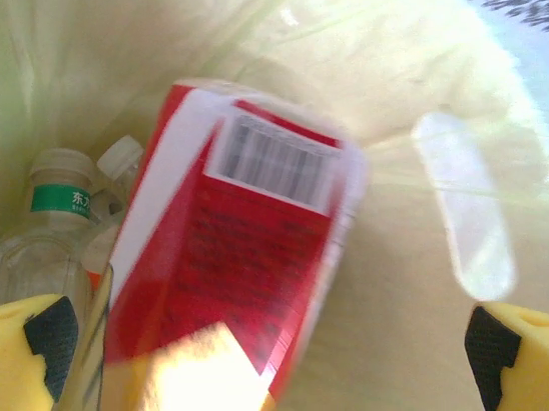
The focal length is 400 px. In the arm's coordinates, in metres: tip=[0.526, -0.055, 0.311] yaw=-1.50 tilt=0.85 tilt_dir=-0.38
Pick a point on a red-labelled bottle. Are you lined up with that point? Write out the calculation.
Red-labelled bottle: at (245, 262)
Going straight down, the gripper lands at: (251, 315)
Offset right in the picture ≈ -0.003 m
Offset up in the picture ≈ 0.013 m
Picture right, in the arm's axes = (cos(yaw), sin(yaw)) = (cos(-1.50), sin(-1.50)) = (0.071, -0.997)
Picture up, in the arm's axes = (-sin(yaw), cos(yaw)) = (0.997, 0.071)
Move = offset right · picture right + offset up · picture up = -0.003 · (0.071, -0.997) + 0.013 · (0.997, 0.071) = (0.013, 0.004) m
New position = tip + move = (0.526, -0.055) + (0.013, 0.004) = (0.539, -0.051) m
Length of the move = √(0.013² + 0.004²) = 0.014 m
Lined up (within 0.02 m)? 0.014 < 0.02, so yes
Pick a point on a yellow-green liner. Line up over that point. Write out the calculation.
Yellow-green liner: at (425, 62)
Going straight down, the gripper lands at: (251, 315)
Offset right in the picture ≈ 0.077 m
Offset up in the picture ≈ 0.098 m
Picture right, in the arm's axes = (cos(yaw), sin(yaw)) = (cos(-1.50), sin(-1.50)) = (0.071, -0.997)
Picture up, in the arm's axes = (-sin(yaw), cos(yaw)) = (0.997, 0.071)
Move = offset right · picture right + offset up · picture up = 0.077 · (0.071, -0.997) + 0.098 · (0.997, 0.071) = (0.103, -0.070) m
New position = tip + move = (0.526, -0.055) + (0.103, -0.070) = (0.629, -0.125) m
Length of the move = √(0.103² + (-0.070)²) = 0.125 m
Lined up to begin with (within 0.02 m)? 0.125 ≥ 0.02, so no
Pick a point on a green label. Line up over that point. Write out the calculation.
Green label: at (55, 198)
Going straight down, the gripper lands at: (251, 315)
Offset right in the picture ≈ -0.060 m
Offset up in the picture ≈ 0.062 m
Picture right, in the arm's axes = (cos(yaw), sin(yaw)) = (cos(-1.50), sin(-1.50)) = (0.071, -0.997)
Picture up, in the arm's axes = (-sin(yaw), cos(yaw)) = (0.997, 0.071)
Move = offset right · picture right + offset up · picture up = -0.060 · (0.071, -0.997) + 0.062 · (0.997, 0.071) = (0.058, 0.064) m
New position = tip + move = (0.526, -0.055) + (0.058, 0.064) = (0.584, 0.009) m
Length of the move = √(0.058² + 0.064²) = 0.086 m
Lined up to begin with (within 0.02 m)? 0.086 ≥ 0.02, so no
